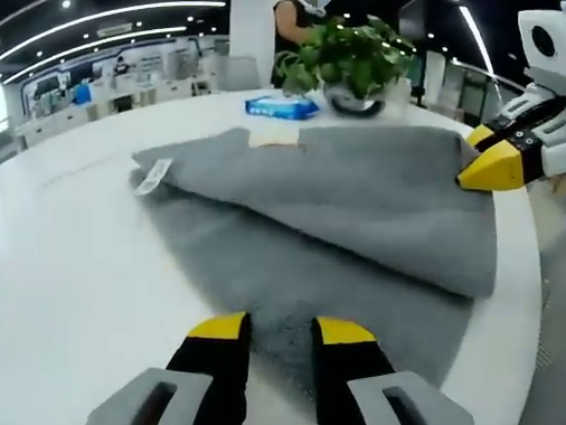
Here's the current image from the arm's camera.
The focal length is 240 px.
How far does the camera sit from the potted plant at pixel x=351, y=58? [m]
=> approximately 0.481 meters
What depth does the camera see pixel x=358, y=229 at? [m]
=> approximately 0.148 meters
For this image, determine the depth of pixel x=195, y=290. [m]
=> approximately 0.134 meters
From the camera's point of view, which is nearer: pixel x=255, y=333 or pixel x=262, y=229?
=> pixel x=255, y=333
Distance from camera to pixel x=167, y=186 minus distance to pixel x=286, y=395: what is it? [m]
=> approximately 0.147 meters
How far does the camera sit from pixel x=388, y=352? [m]
=> approximately 0.101 meters
